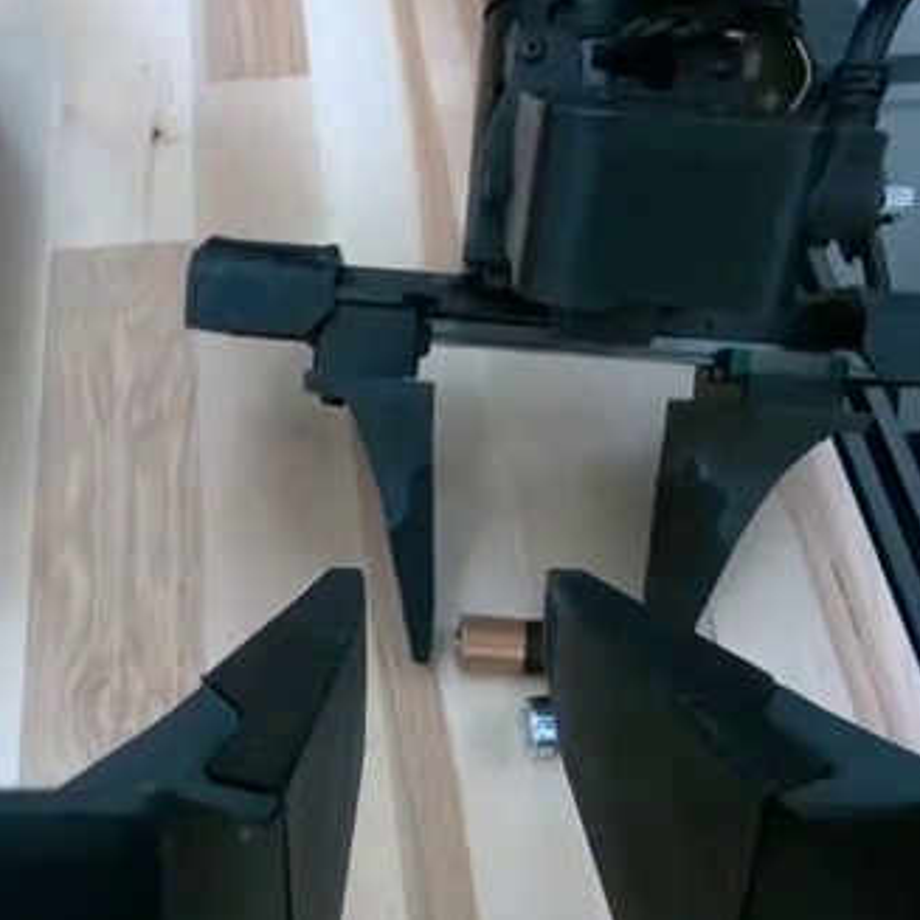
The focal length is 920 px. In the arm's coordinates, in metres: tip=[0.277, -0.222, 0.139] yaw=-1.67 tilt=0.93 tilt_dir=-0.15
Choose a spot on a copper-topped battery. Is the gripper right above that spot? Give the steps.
Copper-topped battery: at (499, 640)
Spot straight below the gripper: (372, 839)
Offset right in the image ≈ 0.032 m
Offset up in the image ≈ 0.046 m
Image right, in the arm's axes = (cos(yaw), sin(yaw)) = (cos(-1.67), sin(-1.67)) = (-0.099, -0.995)
Image up, in the arm's axes = (-sin(yaw), cos(yaw)) = (0.995, -0.099)
Move = offset right · image right + offset up · image up = 0.032 · (-0.099, -0.995) + 0.046 · (0.995, -0.099) = (0.043, -0.036) m
Goal = tip + move = (0.277, -0.222) + (0.043, -0.036) = (0.320, -0.258) m
Distance to move = √(0.043² + (-0.036)²) = 0.056 m
Lined up (within 0.02 m)? 0.056 ≥ 0.02, so no
